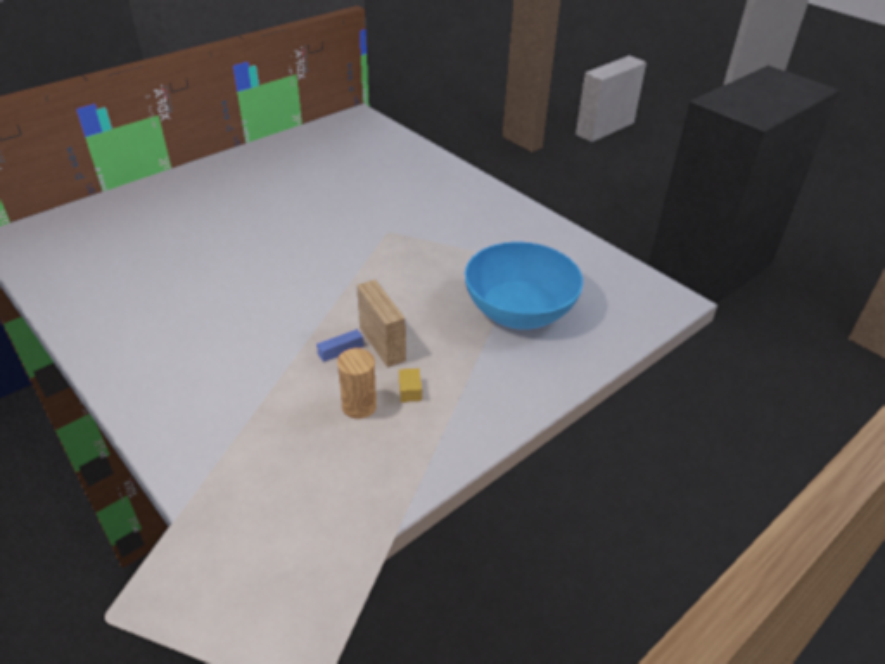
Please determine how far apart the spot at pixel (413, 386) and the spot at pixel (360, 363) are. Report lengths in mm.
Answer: approximately 77mm
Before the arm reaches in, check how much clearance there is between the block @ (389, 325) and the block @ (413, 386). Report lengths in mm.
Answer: approximately 26mm
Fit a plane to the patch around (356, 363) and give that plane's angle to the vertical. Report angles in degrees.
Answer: approximately 89 deg
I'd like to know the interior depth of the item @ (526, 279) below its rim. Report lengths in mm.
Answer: approximately 46mm
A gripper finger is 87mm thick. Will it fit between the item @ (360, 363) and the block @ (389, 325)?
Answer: nope
